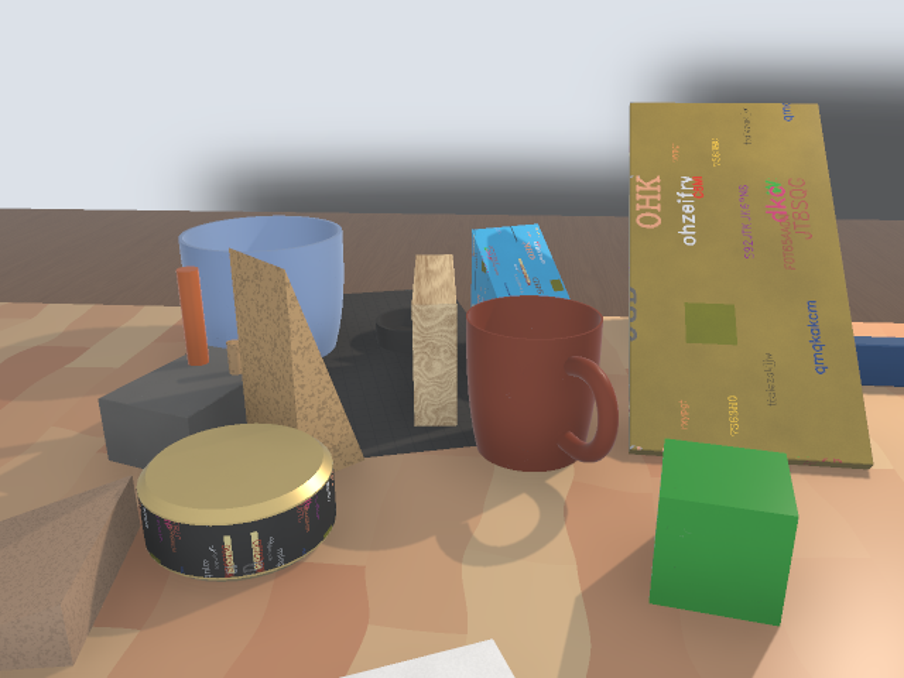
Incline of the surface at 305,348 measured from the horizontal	90 deg
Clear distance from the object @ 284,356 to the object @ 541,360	6 cm
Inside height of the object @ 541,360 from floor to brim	7 cm
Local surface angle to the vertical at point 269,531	0 deg
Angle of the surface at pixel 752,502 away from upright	89 deg
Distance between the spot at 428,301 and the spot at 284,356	9 cm
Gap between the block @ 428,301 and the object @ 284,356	4 cm
